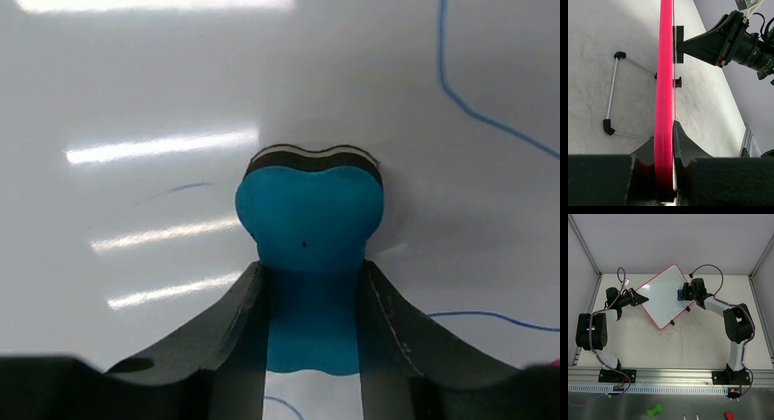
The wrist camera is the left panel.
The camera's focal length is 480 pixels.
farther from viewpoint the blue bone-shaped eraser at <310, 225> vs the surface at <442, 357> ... blue bone-shaped eraser at <310, 225>
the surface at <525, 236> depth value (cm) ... 16.1
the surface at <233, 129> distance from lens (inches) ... 5.9
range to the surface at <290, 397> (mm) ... 187
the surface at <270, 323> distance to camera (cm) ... 15.1
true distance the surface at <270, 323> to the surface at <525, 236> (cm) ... 9.2
